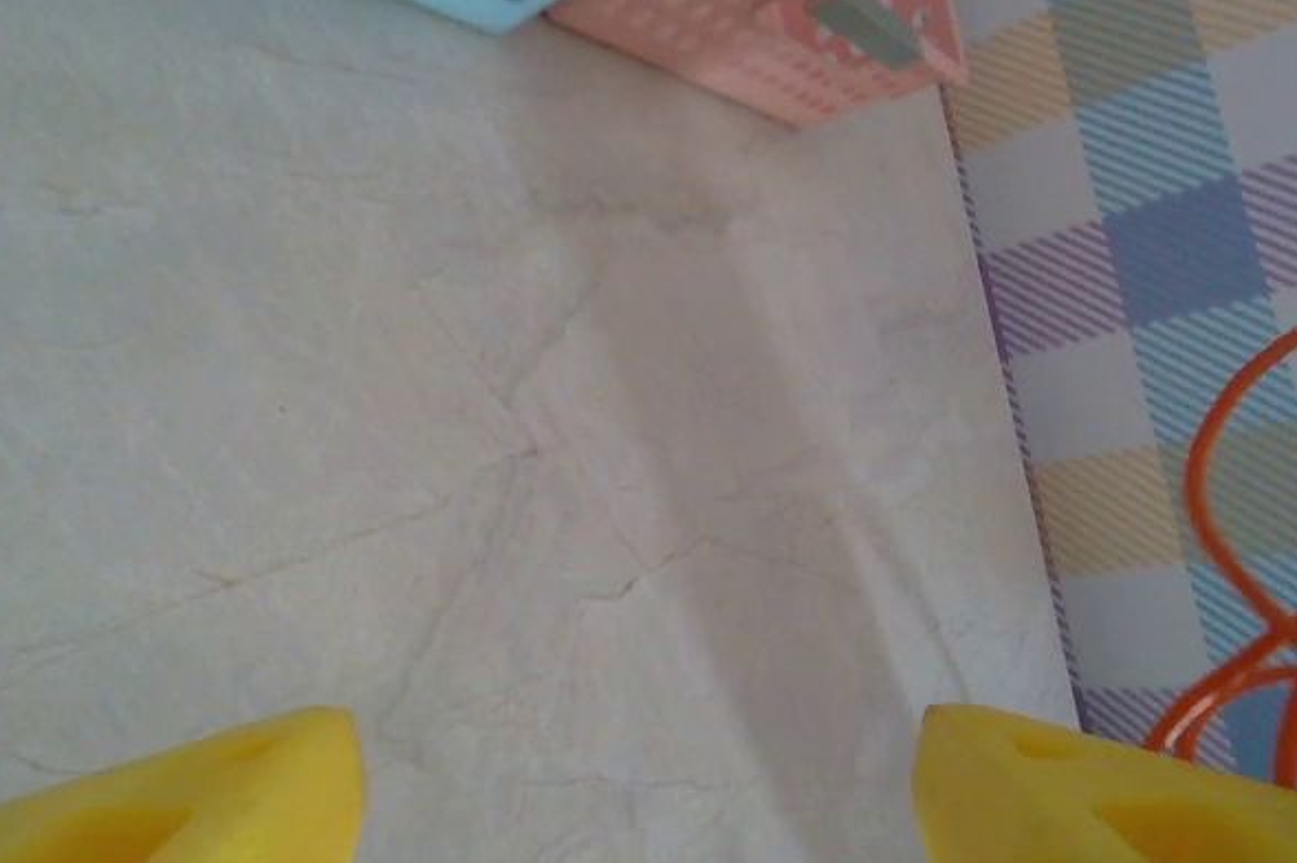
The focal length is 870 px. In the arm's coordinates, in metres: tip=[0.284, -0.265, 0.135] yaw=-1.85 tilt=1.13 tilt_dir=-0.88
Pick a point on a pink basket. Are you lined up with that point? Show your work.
Pink basket: pixel (815, 14)
Spot straight below the gripper: (161, 763)
Gap right in the picture ≈ 0.134 m
Gap up in the picture ≈ 0.239 m
Picture right, in the arm's axes = (cos(yaw), sin(yaw)) = (cos(-1.85), sin(-1.85)) = (-0.276, -0.961)
Picture up, in the arm's axes = (-sin(yaw), cos(yaw)) = (0.961, -0.276)
Move = gap right * picture right + gap up * picture up = 0.134 * (-0.276, -0.961) + 0.239 * (0.961, -0.276) = (0.193, -0.195) m
New position = tip + move = (0.284, -0.265) + (0.193, -0.195) = (0.477, -0.460) m
Length of the move = sqrt(0.193^2 + (-0.195)^2) = 0.274 m
Lined up (within 0.02 m)? 0.274 >= 0.02, so no
